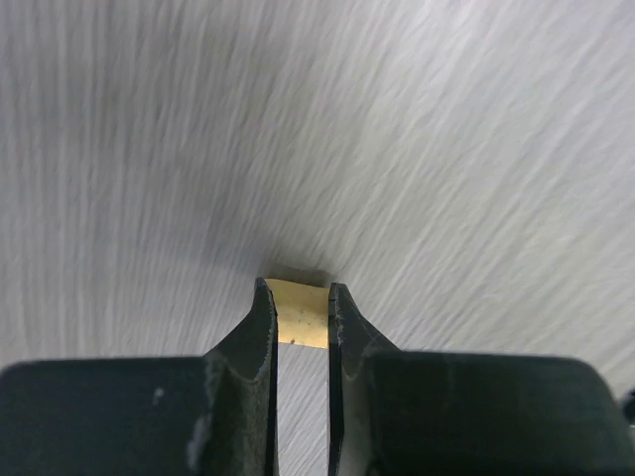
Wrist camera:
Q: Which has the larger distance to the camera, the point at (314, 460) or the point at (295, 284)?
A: the point at (314, 460)
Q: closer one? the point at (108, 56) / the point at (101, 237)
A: the point at (108, 56)
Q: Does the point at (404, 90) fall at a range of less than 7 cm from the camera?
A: no
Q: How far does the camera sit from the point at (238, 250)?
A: approximately 14.5 cm
